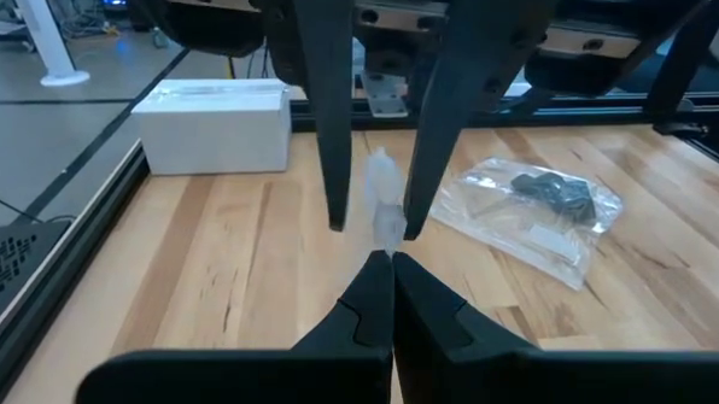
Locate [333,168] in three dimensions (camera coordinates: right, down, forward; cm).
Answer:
(-0.8, -1.1, 12.7)

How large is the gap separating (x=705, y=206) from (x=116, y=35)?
4.422 meters

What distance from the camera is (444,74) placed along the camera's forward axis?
12.4cm

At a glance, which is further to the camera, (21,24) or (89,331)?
(21,24)

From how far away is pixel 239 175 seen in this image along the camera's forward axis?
0.457 m

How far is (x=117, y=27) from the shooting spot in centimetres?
342.2

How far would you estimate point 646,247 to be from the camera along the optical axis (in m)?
0.369

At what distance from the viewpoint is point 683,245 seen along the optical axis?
37.3 cm

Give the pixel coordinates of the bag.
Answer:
[389,224]

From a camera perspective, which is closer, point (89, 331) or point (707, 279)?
point (89, 331)

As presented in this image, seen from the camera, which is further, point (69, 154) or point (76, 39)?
point (76, 39)

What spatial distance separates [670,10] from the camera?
135 mm

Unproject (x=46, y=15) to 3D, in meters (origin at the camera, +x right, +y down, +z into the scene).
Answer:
(-1.968, -1.175, 2.426)

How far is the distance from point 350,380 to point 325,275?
30.4 cm

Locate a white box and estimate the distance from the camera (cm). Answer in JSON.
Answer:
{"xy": [216, 127], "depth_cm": 42.2}

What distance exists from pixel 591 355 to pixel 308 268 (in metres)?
0.315

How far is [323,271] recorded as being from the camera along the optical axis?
337mm

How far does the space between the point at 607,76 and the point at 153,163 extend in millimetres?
436

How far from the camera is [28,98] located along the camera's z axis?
2482 mm
